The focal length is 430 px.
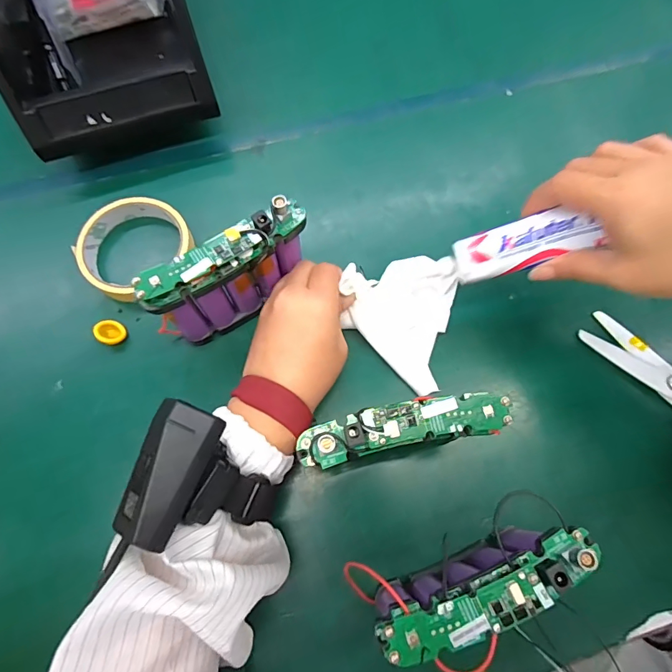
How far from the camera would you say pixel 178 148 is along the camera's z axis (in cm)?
40.3

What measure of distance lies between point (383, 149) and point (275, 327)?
0.732ft

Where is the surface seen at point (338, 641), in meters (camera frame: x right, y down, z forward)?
(0.002, 0.200, 0.280)

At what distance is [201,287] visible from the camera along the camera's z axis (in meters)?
0.269

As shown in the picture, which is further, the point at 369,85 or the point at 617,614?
the point at 369,85

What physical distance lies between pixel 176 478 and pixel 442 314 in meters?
0.232

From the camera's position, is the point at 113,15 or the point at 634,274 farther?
the point at 113,15

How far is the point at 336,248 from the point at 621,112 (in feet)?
1.050

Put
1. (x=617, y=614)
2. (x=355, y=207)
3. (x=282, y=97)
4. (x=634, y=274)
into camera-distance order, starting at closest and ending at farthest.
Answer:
(x=634, y=274) < (x=617, y=614) < (x=355, y=207) < (x=282, y=97)

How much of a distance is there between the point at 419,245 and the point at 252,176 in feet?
0.544

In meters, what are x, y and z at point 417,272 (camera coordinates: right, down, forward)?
(0.067, -0.052, 0.354)

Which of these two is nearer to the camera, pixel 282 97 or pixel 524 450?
pixel 524 450

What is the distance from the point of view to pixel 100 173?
39.0 cm

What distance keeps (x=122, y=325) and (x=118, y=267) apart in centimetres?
5.3

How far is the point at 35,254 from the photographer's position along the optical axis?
377mm

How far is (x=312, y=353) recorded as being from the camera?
11.04 inches

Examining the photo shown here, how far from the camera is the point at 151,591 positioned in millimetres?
196

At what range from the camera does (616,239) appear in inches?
9.57

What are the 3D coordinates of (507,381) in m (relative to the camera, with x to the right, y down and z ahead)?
(0.132, 0.035, 0.331)

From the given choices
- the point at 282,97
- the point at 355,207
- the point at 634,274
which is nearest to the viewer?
the point at 634,274

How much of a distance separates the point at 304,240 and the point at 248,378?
0.140m

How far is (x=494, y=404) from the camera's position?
23.4cm

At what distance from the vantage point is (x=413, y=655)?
0.644ft
